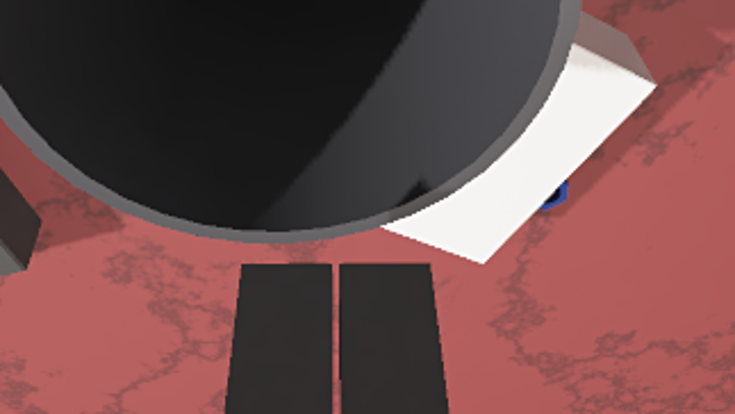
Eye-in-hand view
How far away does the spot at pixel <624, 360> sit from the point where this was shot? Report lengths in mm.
Its depth is about 344 mm.
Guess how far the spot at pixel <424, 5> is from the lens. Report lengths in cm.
About 16.9 cm.
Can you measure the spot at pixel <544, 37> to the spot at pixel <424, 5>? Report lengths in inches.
Best guess: 2.1 in.
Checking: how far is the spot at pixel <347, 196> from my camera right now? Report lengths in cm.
Its depth is about 14.4 cm.
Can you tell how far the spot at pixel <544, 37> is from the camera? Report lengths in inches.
The spot at pixel <544, 37> sits about 4.7 in away.
